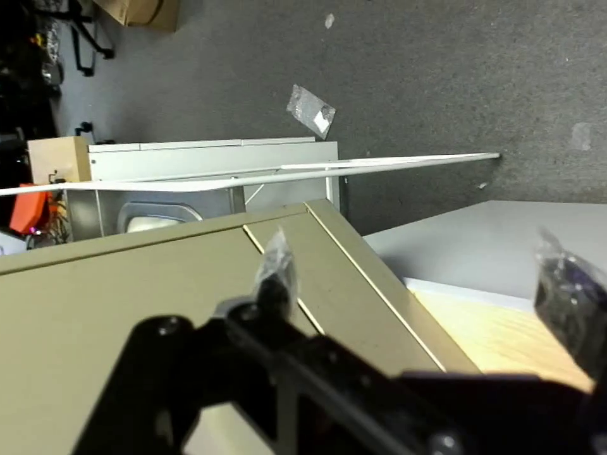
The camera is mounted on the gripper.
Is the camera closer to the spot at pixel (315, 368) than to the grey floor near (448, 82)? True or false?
True.
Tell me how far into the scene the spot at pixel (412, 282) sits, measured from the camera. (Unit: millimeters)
About 471 millimeters.
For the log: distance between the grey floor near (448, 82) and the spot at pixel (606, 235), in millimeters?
About 790 millimeters.
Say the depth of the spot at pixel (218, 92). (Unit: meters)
About 2.249 meters.
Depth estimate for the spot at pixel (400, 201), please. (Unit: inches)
About 63.5 inches.
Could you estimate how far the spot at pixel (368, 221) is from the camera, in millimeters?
About 1732 millimeters.
